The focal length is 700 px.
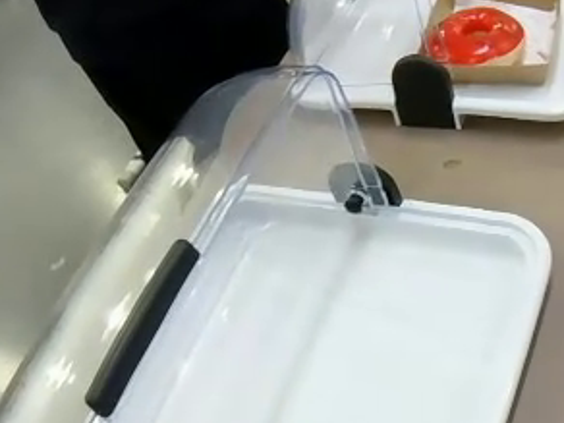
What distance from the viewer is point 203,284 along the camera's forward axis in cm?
59.1

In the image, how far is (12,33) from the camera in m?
3.638

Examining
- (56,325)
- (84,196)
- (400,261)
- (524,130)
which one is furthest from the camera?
(84,196)

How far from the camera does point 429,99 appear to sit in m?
0.610

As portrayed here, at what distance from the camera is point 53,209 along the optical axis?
237.0cm

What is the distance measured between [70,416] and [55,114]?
8.805 ft

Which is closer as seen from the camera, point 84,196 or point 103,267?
point 103,267

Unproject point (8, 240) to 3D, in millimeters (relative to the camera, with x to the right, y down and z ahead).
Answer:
(-967, 80, 2352)

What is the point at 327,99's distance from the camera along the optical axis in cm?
45.5

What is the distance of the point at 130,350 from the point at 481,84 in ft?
1.430

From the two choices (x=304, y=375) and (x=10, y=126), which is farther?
(x=10, y=126)

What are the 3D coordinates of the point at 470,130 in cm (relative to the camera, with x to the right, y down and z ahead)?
(16.8, -7.6, 61.6)

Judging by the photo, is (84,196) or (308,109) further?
(84,196)

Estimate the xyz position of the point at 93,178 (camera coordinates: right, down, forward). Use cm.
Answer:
(-66.1, -12.5, 240.3)

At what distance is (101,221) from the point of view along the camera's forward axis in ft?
7.315

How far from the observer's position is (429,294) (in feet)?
1.658

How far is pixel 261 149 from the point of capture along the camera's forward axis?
403 millimetres

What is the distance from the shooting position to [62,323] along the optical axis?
0.371 metres

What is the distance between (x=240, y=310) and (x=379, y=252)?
121 mm

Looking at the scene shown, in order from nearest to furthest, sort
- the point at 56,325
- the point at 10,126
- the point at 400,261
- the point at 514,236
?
the point at 56,325
the point at 514,236
the point at 400,261
the point at 10,126

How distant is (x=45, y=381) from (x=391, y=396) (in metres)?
0.234

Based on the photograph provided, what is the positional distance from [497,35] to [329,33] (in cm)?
18.6

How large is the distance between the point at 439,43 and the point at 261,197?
23.0 centimetres
